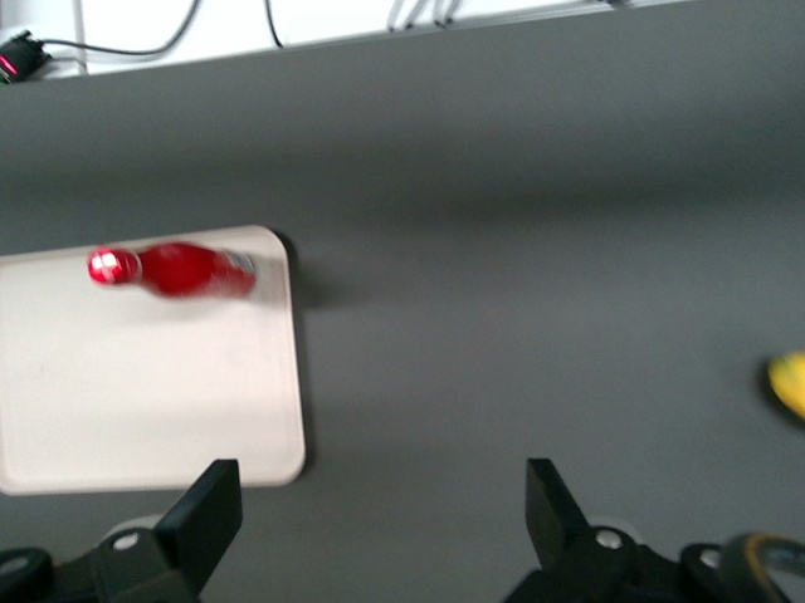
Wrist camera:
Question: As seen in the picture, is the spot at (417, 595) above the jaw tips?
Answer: no

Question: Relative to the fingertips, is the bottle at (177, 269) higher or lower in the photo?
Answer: higher

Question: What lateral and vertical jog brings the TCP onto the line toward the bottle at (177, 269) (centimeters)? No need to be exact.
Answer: left: 18, up: 5

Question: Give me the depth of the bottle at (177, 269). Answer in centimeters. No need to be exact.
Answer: 39

